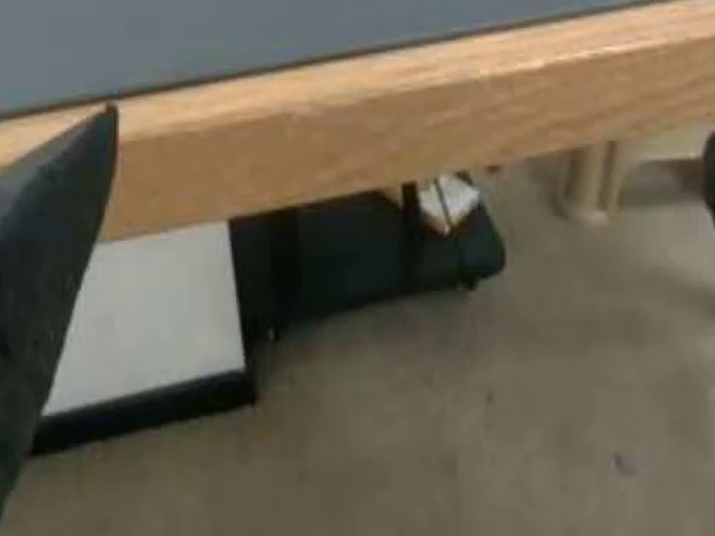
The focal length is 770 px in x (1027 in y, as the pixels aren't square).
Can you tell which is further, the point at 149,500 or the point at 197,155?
the point at 149,500

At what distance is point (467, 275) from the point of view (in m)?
1.289

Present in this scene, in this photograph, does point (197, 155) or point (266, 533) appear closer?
point (197, 155)

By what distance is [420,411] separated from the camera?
1.153m

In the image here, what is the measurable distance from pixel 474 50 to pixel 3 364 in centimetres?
14.8

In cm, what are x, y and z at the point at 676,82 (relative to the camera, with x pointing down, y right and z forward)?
(-3.9, 8.9, 21.2)

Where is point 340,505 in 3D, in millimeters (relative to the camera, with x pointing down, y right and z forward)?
(238, -23, 1064)

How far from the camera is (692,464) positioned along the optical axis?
1.090 meters

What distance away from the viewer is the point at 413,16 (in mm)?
220

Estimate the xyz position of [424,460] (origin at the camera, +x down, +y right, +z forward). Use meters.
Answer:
(0.199, 0.094, 1.100)

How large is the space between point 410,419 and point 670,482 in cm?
35.9

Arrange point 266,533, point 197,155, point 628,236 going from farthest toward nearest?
point 628,236 → point 266,533 → point 197,155

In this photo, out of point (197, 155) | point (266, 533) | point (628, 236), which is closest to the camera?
point (197, 155)

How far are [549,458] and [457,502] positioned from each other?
144 mm

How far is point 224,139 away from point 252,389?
993 millimetres

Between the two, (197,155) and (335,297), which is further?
(335,297)

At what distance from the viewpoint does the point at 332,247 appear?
130.2 centimetres

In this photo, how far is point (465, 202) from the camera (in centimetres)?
135.6

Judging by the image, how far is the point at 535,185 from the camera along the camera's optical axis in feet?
4.975

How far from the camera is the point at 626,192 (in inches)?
58.56

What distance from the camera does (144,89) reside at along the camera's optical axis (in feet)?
0.657

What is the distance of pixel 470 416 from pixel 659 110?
951 millimetres

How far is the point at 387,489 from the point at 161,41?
906 mm
